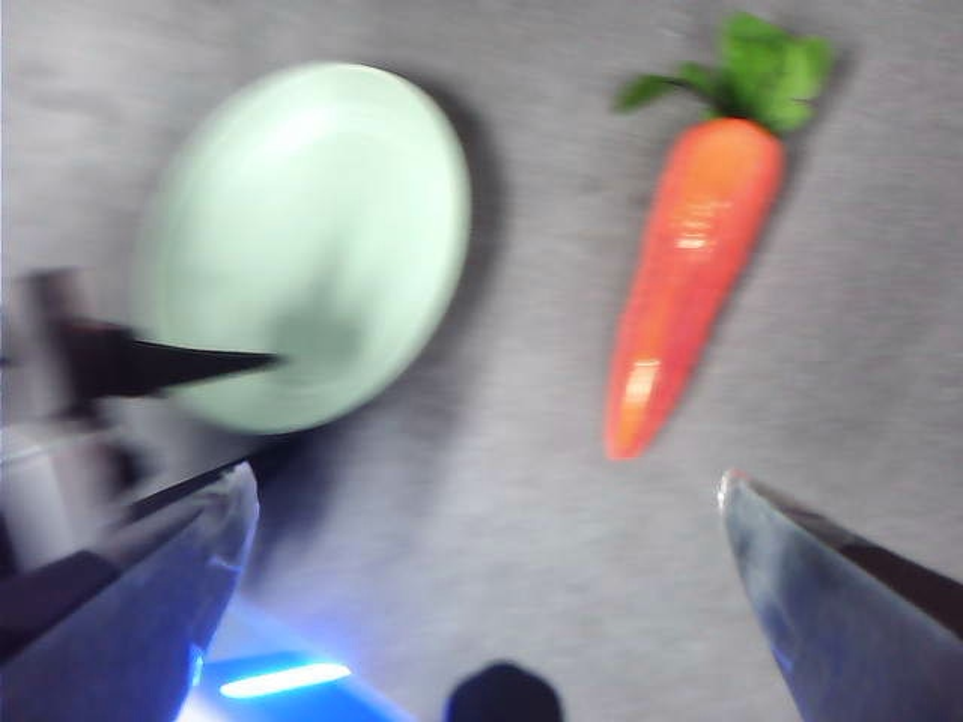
What's the spacing between the jaw tips and the carrot? Use inches.
Answer: Roughly 7.1 inches.
Relative to my fingertips, how far to the side is the green plate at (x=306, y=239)? Use inches.
Answer: 4.1 inches to the left to line up with the green plate.
Along the gripper's pointing direction, how far is the fingertip plane from the green plate? Use inches.
Answer: 10.3 inches.
